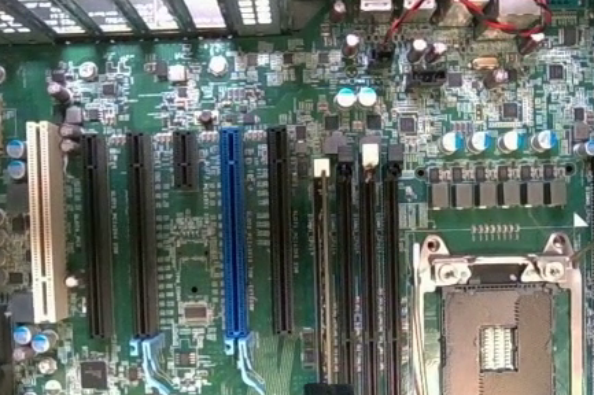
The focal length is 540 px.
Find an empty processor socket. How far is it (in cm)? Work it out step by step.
Position in the image: (497, 349)
Edges: (443, 349), (552, 349)
Size in pixels = 552 - 443 = 109 px
Physical size: about 4.9 cm
Depth = focal length * physical size / size in pixels = 540 * 4.9 / 109 = 24.3 cm
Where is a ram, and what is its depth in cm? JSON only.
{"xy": [368, 283], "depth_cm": 23.8}
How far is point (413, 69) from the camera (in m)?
0.23
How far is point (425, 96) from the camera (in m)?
0.24
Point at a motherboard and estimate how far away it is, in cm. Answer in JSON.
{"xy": [192, 214], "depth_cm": 24.3}
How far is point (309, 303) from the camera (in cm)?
24.2
